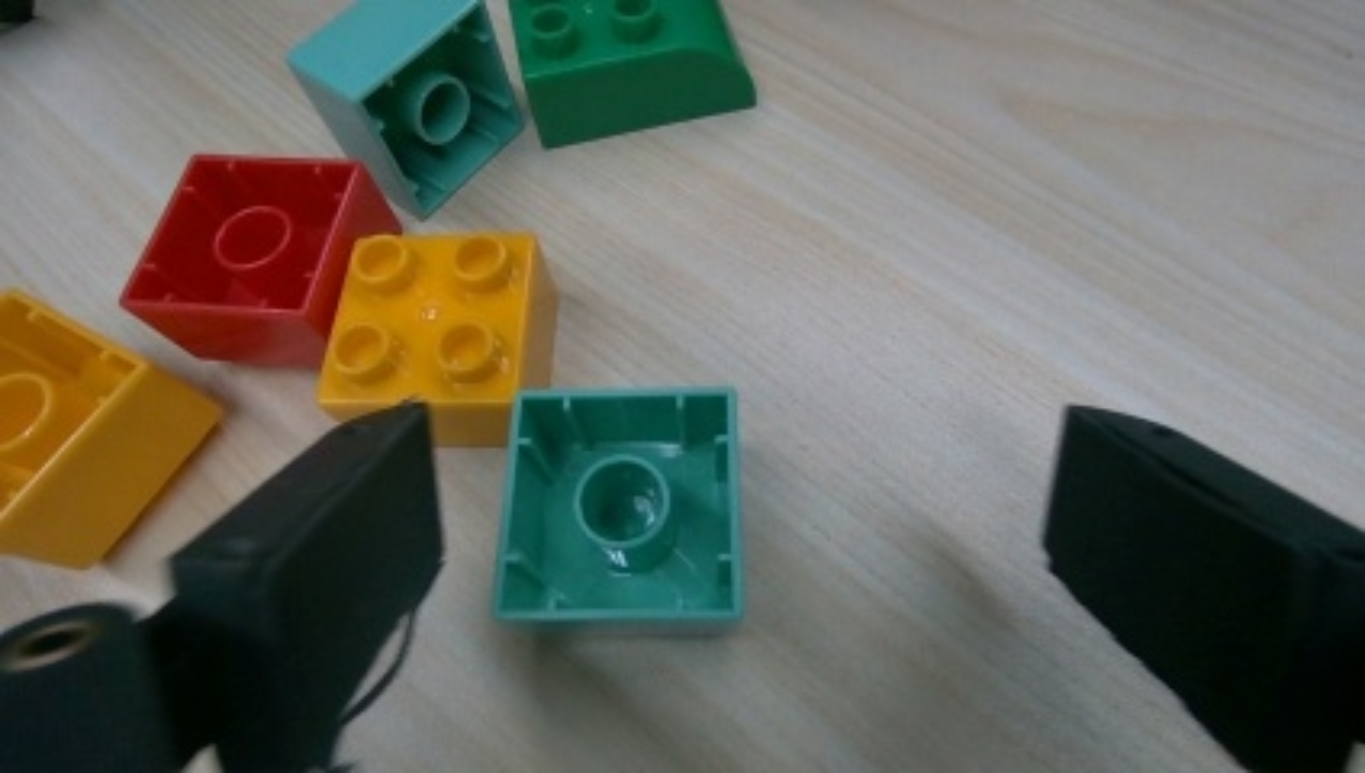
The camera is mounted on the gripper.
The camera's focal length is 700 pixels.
the yellow-orange brick at <436, 330> to the pale teal brick at <410, 98> dist	4.9 cm
Euclidean distance the red brick at <259, 275> to the sea-green brick at <622, 510>	7.2 cm
width (the yellow-orange brick at <436, 330>)	3.5 cm
